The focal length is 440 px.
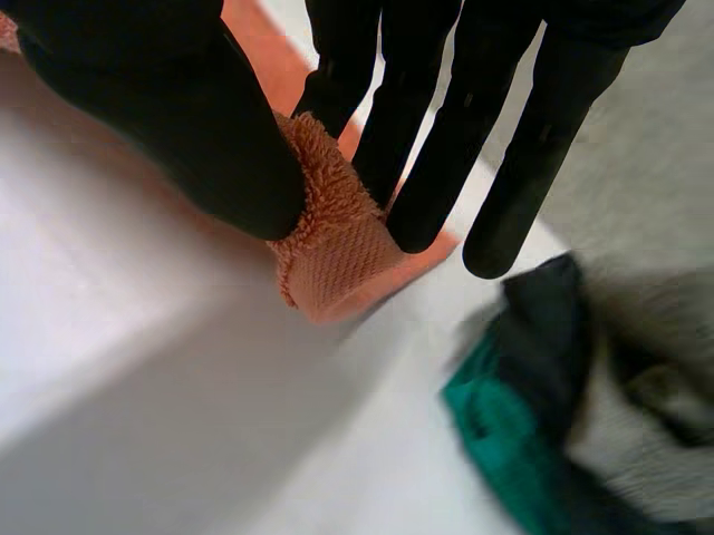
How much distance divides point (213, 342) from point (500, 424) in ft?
0.502

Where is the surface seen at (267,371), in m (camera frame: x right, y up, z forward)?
(-0.041, -0.051, 0.209)

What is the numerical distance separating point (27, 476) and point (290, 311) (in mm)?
130

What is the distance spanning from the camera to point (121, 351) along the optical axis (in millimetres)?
176

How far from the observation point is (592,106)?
1.759 feet

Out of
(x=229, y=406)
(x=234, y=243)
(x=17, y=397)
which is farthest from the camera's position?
(x=234, y=243)

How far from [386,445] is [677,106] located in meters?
0.523

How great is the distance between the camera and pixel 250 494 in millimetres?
172

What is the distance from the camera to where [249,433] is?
186 mm

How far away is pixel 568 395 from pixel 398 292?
0.127 m

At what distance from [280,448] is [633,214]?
55.3cm

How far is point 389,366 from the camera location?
0.851 ft

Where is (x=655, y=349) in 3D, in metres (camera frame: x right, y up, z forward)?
(0.135, -0.038, 0.194)

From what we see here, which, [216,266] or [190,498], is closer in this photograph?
[190,498]

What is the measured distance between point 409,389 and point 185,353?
13.0cm

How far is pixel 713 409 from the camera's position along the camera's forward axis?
0.553ft

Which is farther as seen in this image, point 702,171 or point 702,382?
point 702,171

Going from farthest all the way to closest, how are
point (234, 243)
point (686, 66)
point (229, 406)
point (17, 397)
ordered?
point (686, 66) → point (234, 243) → point (229, 406) → point (17, 397)

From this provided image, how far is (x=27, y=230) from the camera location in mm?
183

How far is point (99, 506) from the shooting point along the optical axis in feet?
0.468

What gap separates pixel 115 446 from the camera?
15.5cm

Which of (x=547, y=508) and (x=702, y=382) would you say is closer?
(x=702, y=382)

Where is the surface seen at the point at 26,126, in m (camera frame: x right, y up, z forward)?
(-0.160, 0.067, 0.213)
